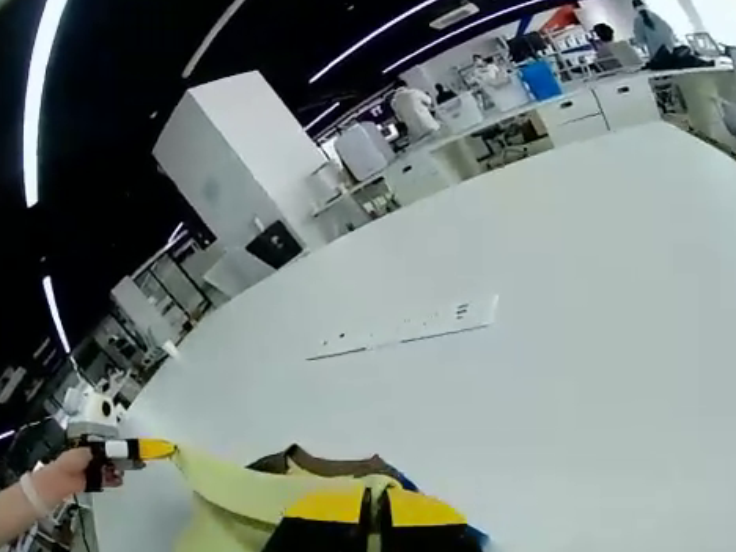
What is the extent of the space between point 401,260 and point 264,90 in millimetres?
3187

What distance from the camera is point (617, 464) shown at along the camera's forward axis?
134 millimetres

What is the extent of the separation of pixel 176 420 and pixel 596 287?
0.854 m

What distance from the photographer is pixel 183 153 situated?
2726mm

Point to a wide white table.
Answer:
(669,338)

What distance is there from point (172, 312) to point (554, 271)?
20.697 feet

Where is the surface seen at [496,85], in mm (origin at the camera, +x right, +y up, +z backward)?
(793, 1256, -1774)

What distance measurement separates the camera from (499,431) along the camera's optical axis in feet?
0.696

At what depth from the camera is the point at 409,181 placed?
2233mm

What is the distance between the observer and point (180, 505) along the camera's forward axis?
0.349 m

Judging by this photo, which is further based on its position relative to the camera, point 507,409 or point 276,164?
point 276,164

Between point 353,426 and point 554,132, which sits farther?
point 554,132

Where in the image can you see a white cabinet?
(244, 140)

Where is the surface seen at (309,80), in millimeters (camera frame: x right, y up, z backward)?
(-888, 3047, -4449)

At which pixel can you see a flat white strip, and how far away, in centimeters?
[404, 327], 41.8 centimeters

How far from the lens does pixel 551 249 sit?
373 millimetres

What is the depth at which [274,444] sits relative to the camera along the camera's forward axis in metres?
0.361

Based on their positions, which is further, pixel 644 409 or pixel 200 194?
pixel 200 194

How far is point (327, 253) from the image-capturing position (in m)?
1.057

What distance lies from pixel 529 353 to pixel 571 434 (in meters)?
0.096
